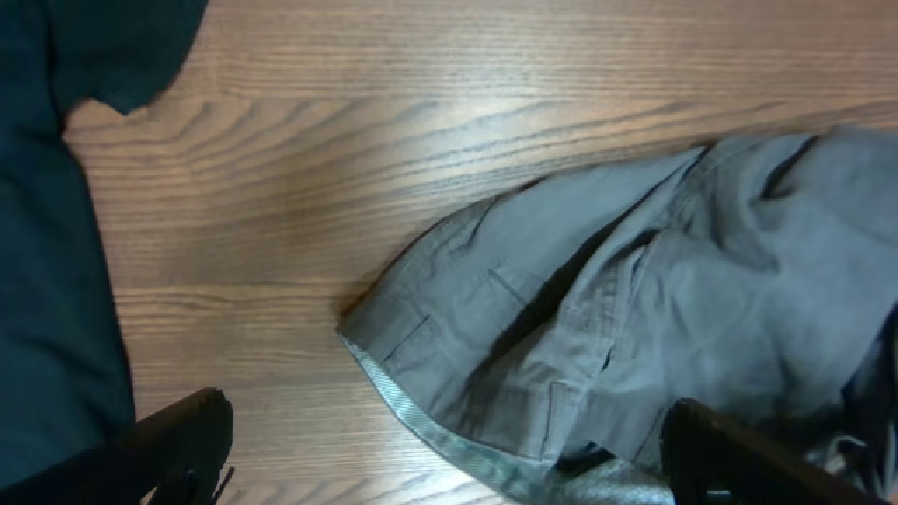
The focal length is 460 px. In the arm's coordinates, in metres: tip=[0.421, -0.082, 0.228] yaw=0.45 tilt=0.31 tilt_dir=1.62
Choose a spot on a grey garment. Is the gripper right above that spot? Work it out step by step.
Grey garment: pixel (647, 282)
Going straight down, the gripper lands at: (408, 245)
Offset right in the picture ≈ 0.165 m
Offset up in the picture ≈ -0.024 m
Picture right, in the arm's axes = (cos(yaw), sin(yaw)) = (cos(0.45), sin(0.45)) = (0.900, 0.435)
Picture up, in the arm's axes = (-sin(yaw), cos(yaw)) = (-0.435, 0.900)
Move = offset right × picture right + offset up × picture up = 0.165 × (0.900, 0.435) + (-0.024) × (-0.435, 0.900) = (0.159, 0.050) m
Target = tip + move = (0.421, -0.082) + (0.159, 0.050) = (0.580, -0.032) m
Distance to move = √(0.159² + 0.050²) = 0.167 m
Lined up (within 0.02 m)? 0.167 ≥ 0.02, so no
